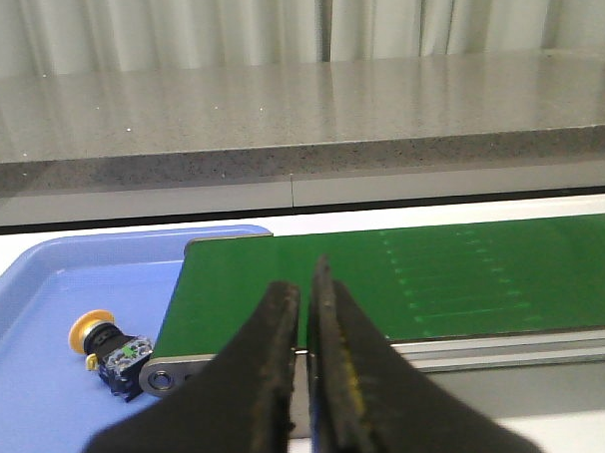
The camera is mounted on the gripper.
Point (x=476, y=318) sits 13.0 inches from the camera.
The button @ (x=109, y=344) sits 15.1 inches from the camera.
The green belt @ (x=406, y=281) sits 14.8 inches from the camera.
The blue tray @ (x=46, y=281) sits 20.3 inches from the camera.
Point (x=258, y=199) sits 25.0 inches from the camera.
